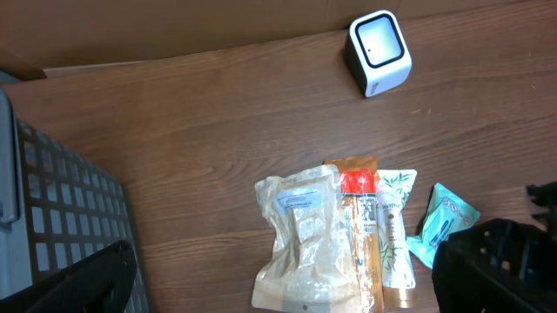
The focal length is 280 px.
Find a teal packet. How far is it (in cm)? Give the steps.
Position in the image: (451, 216)
Edge pixels: (416, 256), (459, 198)
Size in the image = √((459 - 416)² + (256 - 198)²) = 72 px
Physical size ≈ 12.1 cm
Depth = focal length · physical size / size in the image = 280 · 12.1 / 72 = 47.1 cm
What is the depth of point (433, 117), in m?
0.527
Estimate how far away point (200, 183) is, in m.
0.521
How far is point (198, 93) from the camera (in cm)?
57.3
